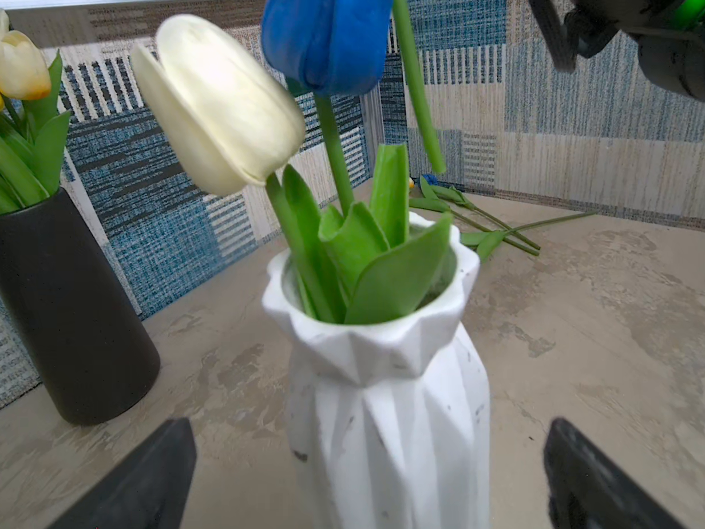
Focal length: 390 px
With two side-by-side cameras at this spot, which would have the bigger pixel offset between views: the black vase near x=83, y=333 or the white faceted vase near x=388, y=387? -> the white faceted vase
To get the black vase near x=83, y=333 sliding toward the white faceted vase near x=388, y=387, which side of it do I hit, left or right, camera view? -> left
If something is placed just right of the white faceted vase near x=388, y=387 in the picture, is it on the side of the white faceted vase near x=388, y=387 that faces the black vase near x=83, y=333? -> no
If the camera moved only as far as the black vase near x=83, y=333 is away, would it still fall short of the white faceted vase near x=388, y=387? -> no
